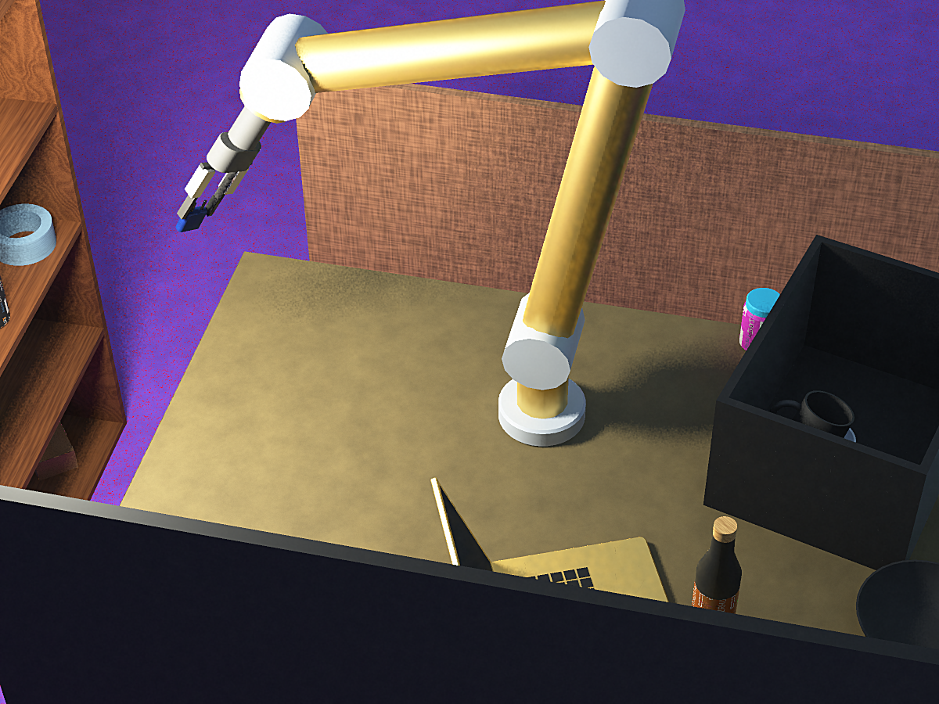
Operator: The plug at (192, 218) is how far from the camera?
Robot: 2.62 meters.
Operator: What is the distance between the camera and point (146, 599)?
Robot: 2.11 meters.
Operator: What's the distance to the bottle at (719, 570) from the camera position?
Robot: 2.31 meters.
Operator: Point (843, 380) vs point (332, 77), which is nearer the lens?
Robot: Point (332, 77).
Operator: What is the distance between the camera and point (512, 384)?
Robot: 2.74 meters.
